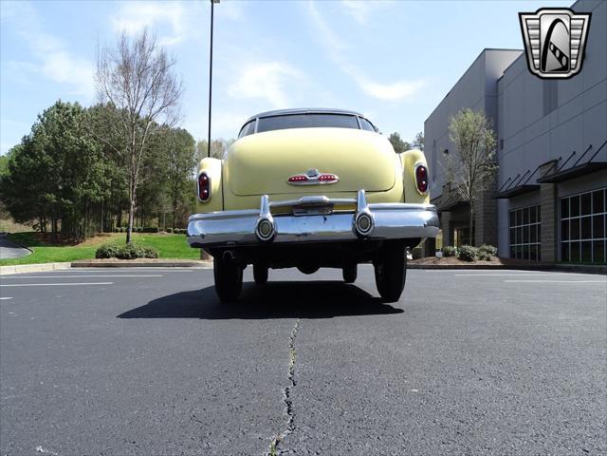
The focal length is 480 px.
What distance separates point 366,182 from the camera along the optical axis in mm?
4652

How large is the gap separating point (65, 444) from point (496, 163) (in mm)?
32431

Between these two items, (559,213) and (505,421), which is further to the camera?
(559,213)

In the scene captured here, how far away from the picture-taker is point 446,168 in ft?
95.5

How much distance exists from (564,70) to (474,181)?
17.3 m

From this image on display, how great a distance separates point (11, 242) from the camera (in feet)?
147

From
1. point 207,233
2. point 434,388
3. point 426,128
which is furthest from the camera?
point 426,128

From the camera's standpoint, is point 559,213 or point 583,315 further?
point 559,213

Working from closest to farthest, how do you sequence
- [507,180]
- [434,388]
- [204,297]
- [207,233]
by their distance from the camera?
[434,388], [207,233], [204,297], [507,180]

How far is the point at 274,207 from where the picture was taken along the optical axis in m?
4.55

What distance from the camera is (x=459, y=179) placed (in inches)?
1212

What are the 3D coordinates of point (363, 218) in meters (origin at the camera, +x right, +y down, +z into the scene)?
(0.55, -0.09, 4.38)

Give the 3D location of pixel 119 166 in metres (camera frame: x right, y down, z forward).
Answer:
(-19.15, -6.38, 49.75)

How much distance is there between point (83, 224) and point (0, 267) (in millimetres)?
34892

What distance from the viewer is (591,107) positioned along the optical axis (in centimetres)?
2031

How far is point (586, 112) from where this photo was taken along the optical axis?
68.0 ft

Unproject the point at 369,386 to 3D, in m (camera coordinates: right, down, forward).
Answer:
(0.37, 0.90, 2.71)

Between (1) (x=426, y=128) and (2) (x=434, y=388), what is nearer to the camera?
(2) (x=434, y=388)

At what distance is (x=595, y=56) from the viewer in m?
20.1

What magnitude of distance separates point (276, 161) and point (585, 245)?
20555 millimetres

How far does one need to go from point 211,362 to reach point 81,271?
12335 mm

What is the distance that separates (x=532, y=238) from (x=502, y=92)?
10.3 metres

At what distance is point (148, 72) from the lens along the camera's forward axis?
20812mm
